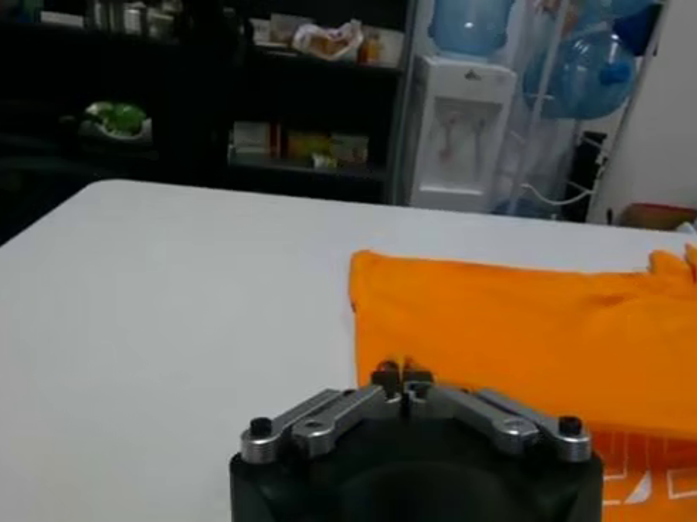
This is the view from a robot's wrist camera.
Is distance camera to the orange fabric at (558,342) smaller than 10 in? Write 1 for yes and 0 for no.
0

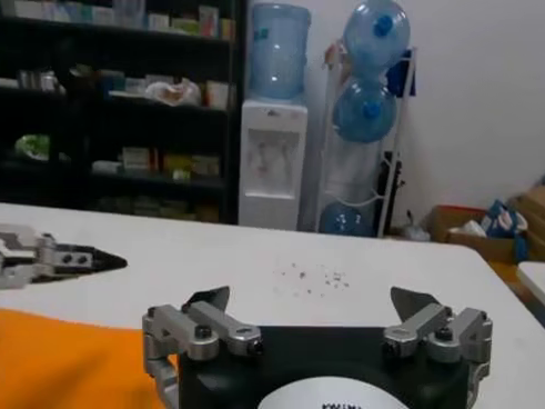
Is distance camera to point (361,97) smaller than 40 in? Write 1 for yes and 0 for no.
0

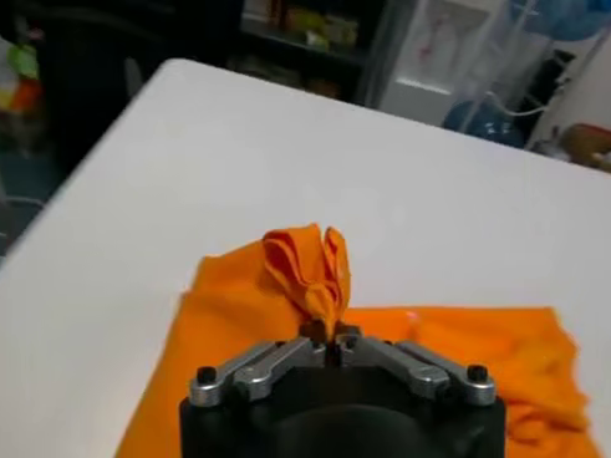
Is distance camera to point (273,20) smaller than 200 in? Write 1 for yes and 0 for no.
1

